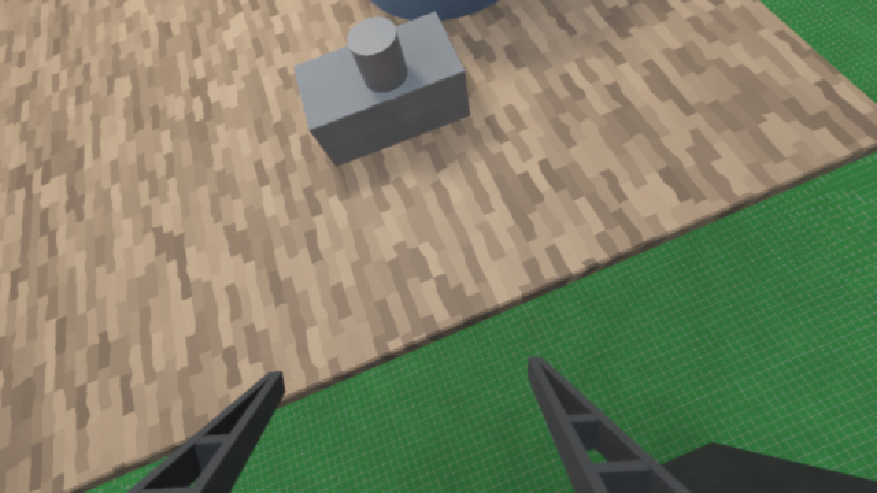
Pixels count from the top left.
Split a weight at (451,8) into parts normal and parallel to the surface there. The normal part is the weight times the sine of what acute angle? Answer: 17 deg
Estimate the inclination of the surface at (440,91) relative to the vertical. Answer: 0 deg
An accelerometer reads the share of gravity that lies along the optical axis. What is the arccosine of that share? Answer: 22 deg
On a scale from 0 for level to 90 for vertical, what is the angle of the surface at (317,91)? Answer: 0 deg
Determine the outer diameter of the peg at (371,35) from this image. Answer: 3.6 cm
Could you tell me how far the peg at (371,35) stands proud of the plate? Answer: 3.7 cm
